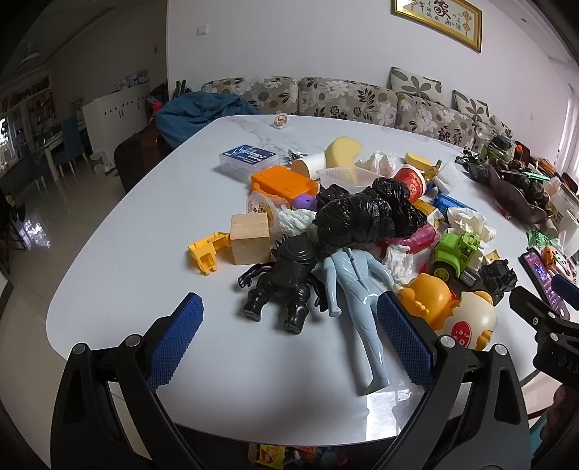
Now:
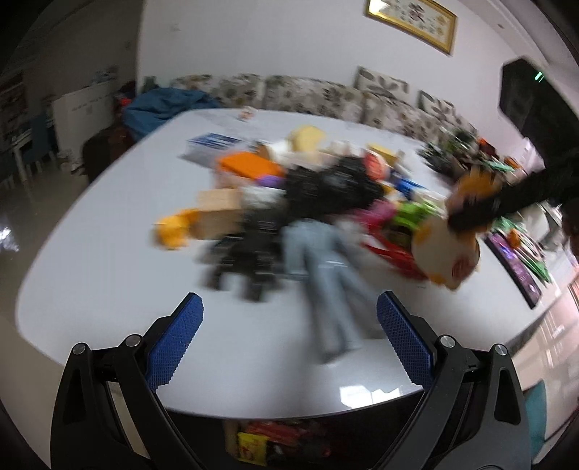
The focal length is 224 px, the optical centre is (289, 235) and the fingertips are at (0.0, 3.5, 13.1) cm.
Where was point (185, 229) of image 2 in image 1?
[218, 253]
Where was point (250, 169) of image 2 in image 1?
[284, 186]
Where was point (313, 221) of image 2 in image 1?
[348, 250]
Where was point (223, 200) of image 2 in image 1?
[256, 226]
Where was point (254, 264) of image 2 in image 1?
[290, 296]
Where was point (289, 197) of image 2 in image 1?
[324, 226]
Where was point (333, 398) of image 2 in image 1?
[361, 429]
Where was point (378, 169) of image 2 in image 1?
[415, 186]
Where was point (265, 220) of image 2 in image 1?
[300, 250]
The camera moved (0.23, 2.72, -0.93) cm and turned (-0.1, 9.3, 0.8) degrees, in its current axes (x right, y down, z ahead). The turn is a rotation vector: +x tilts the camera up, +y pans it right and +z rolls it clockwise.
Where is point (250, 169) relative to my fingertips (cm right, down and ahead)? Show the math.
In image 1: (284, 186)
Lens distortion: too large to triangulate
Depth by eye ~ 29.8 cm
Right of the camera ~ -5.3 cm
Down from the camera ~ -9.1 cm
Offset = (right, down, depth) - fingertips = (-5.3, -9.1, 29.8) - (0.0, 3.5, 13.1) = (-5.3, -12.6, 16.7) cm
Between the fingers? no
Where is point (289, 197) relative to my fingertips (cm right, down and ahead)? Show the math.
In image 1: (324, 226)
Lens distortion: small
With the camera's turn undone = (324, 226) rotated by (0.1, -9.3, -0.8) degrees = (287, 225)
Disparity in y = 225 - 197 = 28 px
Pixels from centre = 225 - 235 = -10 px
Depth = (focal length * move down - pixels from centre * move ahead) / disparity = (224 * 2.72 - (-10) * (-0.93)) / 28 = (609.28 - 9.3) / 28 = 599.98 / 28 = 21.4 cm
Right of the camera = (x - centre x) * depth / focal length = (289 - 289) * 21.4 / 224 = 0.0 cm
Down from the camera = (y - centre y) * depth / focal length = (197 - 235) * 21.4 / 224 = -3.6 cm
Offset = (right, down, depth) - fingertips = (0.0, -3.6, 21.4) - (0.0, 3.5, 13.1) = (0.0, -7.1, 8.3) cm
Between the fingers? no
